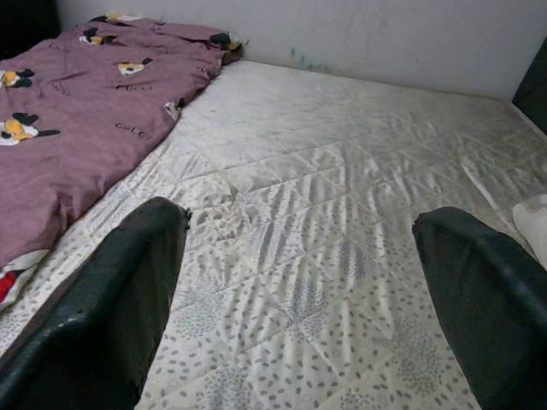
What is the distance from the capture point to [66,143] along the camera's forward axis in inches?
29.92

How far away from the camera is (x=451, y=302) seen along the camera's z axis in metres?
0.085

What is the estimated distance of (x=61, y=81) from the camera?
1.000m

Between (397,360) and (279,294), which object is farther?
(279,294)

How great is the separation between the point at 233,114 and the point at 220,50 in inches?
16.64

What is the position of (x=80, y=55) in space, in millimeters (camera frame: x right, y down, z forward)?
(-638, -486, 1150)

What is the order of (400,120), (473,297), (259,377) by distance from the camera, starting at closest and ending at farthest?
(473,297) → (259,377) → (400,120)

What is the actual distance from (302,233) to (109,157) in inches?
17.11

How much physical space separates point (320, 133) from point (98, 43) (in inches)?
35.12

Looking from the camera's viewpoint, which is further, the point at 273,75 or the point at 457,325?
the point at 273,75

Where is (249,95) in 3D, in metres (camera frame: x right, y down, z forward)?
(-0.076, -0.348, 1.128)

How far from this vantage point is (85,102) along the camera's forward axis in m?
0.915

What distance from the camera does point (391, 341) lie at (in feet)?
1.595

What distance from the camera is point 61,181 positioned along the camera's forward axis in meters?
0.633

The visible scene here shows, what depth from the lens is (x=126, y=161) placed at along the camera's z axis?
0.742 meters

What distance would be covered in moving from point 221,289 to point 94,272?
47.9 cm

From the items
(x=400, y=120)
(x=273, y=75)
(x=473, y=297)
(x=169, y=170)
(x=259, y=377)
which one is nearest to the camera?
(x=473, y=297)

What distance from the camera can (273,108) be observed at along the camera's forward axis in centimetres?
106.2

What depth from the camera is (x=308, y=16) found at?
1292 millimetres

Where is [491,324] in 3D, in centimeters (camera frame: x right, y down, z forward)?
(4.3, 2.4, 6.9)

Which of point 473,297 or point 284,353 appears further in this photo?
point 284,353

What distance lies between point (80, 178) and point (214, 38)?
0.848 m

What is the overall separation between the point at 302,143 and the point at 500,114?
2.623 ft
